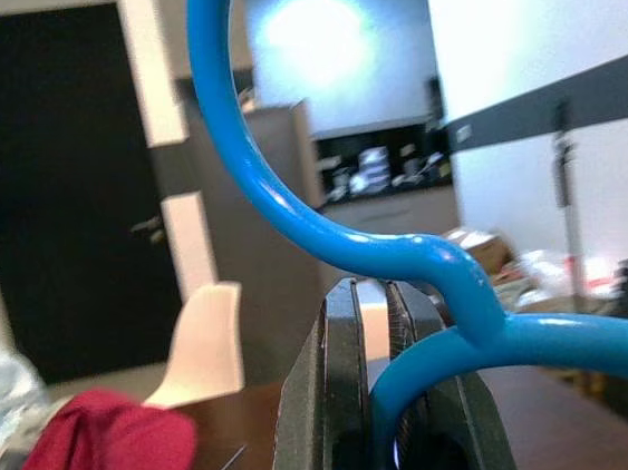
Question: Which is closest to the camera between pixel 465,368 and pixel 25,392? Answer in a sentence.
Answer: Pixel 465,368 is nearer.

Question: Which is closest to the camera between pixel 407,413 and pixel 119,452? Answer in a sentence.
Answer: Pixel 407,413 is nearer.

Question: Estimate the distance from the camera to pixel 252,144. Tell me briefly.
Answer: Close to 0.07 m.

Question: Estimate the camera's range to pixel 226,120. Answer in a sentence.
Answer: It's roughly 0.07 m from the lens.

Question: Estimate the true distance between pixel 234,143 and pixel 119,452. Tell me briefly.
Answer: Around 0.30 m, point to point.

